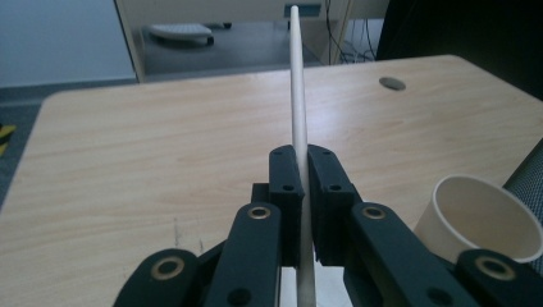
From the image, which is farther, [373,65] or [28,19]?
[28,19]

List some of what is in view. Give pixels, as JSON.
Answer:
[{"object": "stick", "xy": [297, 120]}]

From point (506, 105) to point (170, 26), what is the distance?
6.193ft

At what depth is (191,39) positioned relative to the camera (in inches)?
73.09

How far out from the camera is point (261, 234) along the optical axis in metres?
0.063

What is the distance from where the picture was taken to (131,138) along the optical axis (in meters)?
0.348

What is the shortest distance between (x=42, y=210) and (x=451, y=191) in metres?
0.378

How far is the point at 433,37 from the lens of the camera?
1.432 m

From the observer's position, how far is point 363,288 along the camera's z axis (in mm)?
67

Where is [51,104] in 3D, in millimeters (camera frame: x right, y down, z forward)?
(-309, -69, 387)

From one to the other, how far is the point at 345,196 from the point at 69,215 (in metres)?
0.291

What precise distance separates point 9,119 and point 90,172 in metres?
1.381

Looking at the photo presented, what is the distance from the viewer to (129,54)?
1.361 m

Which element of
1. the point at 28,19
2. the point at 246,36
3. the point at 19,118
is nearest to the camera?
the point at 28,19

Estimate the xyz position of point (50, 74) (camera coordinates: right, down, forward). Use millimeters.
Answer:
(-1058, -377, 1316)

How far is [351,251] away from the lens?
0.075m

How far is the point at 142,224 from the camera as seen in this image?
0.265m
